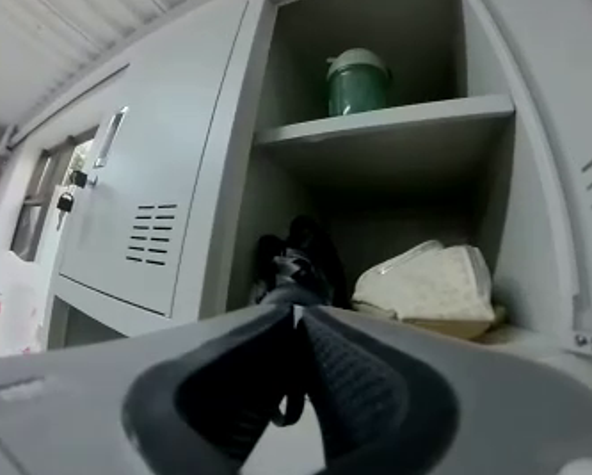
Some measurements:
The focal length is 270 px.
How distant is point (253,36) from point (54,43)?
A. 240.5 centimetres B. 378.2 centimetres
-> A
Pick the farther one: point (408,73) or point (70,36).
A. point (408,73) B. point (70,36)
-> B
What distance separates point (267,6) from the camera?
A. 60.4 centimetres B. 13.1 centimetres C. 28.2 centimetres
-> C
Which would the camera see as farther away: point (253,36) or point (456,54)?
A. point (253,36) B. point (456,54)
-> B
What is the distance between point (408,73) and point (267,6), measured point to point?
A. 46.3 centimetres B. 27.5 centimetres C. 78.0 centimetres D. 131.5 centimetres
-> B
Say the depth of point (342,226).
A. 32.9 centimetres B. 52.5 centimetres
-> B
What's the straight distance from point (70,36) over to point (456,54)?
A. 439.5 centimetres B. 242.1 centimetres C. 133.4 centimetres D. 73.5 centimetres
-> B
How far is point (54,43) from where the picture was taken?
A. 63.8 centimetres B. 128.1 centimetres
-> B
